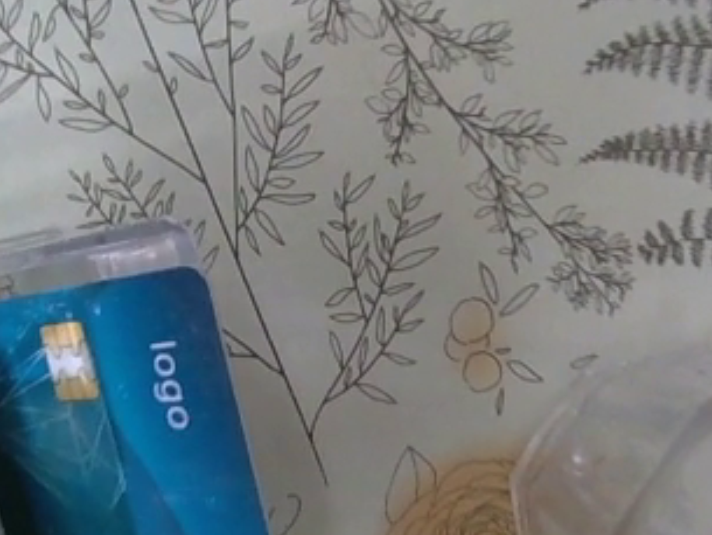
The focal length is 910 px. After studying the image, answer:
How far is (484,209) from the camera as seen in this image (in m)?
0.185

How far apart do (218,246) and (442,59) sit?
5.7 cm

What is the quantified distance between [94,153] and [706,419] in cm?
11.4

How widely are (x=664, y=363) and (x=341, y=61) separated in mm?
87

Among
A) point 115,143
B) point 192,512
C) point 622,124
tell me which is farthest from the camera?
point 622,124

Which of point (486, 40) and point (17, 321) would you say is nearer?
point (17, 321)

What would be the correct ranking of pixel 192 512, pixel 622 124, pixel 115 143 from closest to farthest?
1. pixel 192 512
2. pixel 115 143
3. pixel 622 124

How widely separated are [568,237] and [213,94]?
0.077 metres

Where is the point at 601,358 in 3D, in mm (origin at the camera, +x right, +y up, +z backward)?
(51, -19, -193)

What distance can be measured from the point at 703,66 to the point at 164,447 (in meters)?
0.139

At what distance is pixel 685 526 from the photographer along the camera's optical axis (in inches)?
4.85

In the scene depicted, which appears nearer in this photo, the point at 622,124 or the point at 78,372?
the point at 78,372

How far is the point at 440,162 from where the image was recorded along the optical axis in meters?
0.183

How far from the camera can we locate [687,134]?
0.193 m

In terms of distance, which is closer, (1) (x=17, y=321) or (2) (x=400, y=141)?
(1) (x=17, y=321)

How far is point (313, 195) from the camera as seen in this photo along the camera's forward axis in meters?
0.178

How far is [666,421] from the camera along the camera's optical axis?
148 millimetres

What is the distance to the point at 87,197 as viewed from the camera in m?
0.169

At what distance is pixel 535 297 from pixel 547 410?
23 millimetres

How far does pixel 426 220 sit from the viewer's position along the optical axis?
0.183 metres

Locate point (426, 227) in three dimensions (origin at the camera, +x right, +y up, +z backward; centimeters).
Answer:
(1.4, 0.8, -18.3)

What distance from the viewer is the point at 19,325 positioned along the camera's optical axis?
12.5 centimetres

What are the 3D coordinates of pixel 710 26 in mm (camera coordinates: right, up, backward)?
(73, 49, -193)
